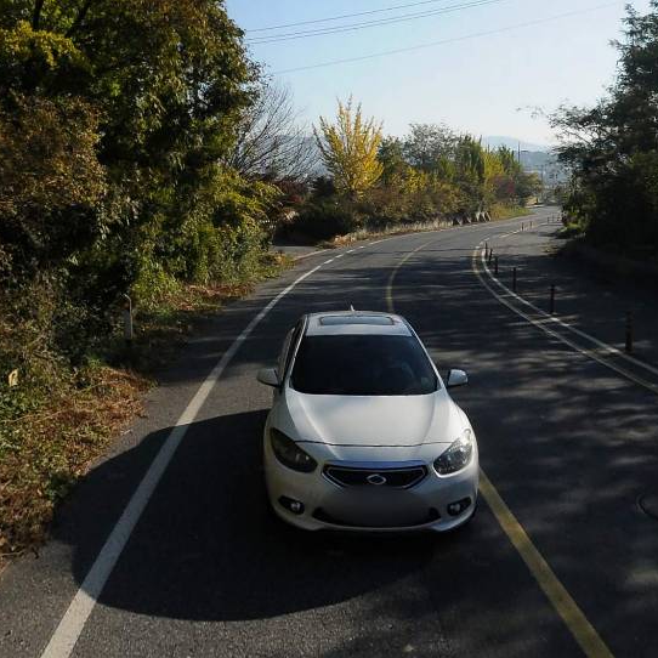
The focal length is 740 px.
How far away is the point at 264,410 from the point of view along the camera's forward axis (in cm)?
933

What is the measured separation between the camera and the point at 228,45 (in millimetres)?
14289

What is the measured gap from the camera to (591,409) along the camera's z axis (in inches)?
373

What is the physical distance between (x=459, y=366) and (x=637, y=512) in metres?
5.62

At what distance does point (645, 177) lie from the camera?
26.0 metres

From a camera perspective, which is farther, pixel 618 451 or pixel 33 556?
pixel 618 451

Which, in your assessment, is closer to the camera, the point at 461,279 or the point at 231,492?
the point at 231,492

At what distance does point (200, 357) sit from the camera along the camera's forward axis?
12.7 m

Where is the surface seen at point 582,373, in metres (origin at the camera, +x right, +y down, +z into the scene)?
(3.77, 0.56, 11.52)

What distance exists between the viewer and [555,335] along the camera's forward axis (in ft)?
48.8

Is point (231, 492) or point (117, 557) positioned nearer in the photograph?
point (117, 557)

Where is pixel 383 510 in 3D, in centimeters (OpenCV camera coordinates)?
(36, 119, 539)

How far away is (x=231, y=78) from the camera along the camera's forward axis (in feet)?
48.2

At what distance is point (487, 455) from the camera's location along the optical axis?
25.3 ft

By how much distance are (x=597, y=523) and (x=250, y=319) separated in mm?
11487

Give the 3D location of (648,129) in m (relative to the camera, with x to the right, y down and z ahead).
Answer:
(10.61, -6.76, 24.21)

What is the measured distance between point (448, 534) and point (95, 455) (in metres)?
3.71

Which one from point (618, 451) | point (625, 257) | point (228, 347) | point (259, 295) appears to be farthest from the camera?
point (625, 257)

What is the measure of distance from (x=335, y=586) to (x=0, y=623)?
2090 mm

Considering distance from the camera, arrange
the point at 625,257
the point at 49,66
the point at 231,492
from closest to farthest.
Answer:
the point at 231,492, the point at 49,66, the point at 625,257

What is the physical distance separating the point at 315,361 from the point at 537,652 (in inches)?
118

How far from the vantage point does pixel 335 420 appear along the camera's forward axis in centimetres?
583

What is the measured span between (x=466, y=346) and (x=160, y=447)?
7090 millimetres
